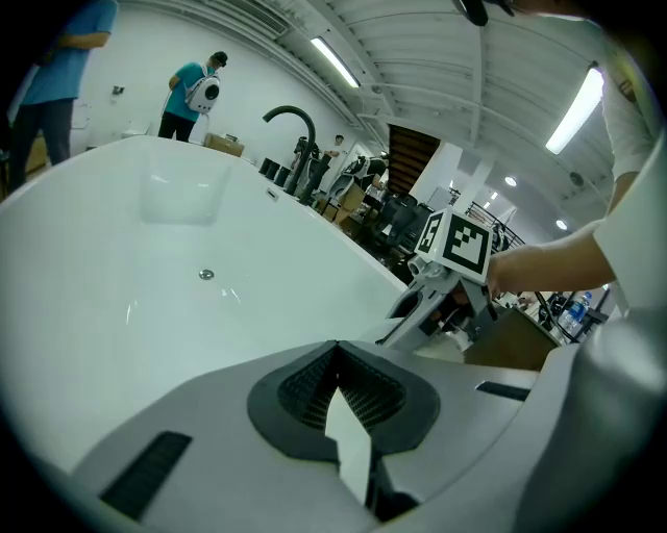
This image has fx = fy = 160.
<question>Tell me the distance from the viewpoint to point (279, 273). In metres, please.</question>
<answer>About 0.508 metres</answer>
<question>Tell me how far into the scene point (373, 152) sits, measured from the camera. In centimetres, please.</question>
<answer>About 454.5 centimetres</answer>
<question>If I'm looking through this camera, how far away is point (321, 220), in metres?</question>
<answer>About 0.460 metres</answer>
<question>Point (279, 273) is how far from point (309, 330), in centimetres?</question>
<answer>About 20.9 centimetres</answer>
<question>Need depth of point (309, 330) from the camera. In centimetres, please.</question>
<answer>About 43.1 centimetres</answer>
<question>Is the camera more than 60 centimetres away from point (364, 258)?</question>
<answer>No</answer>
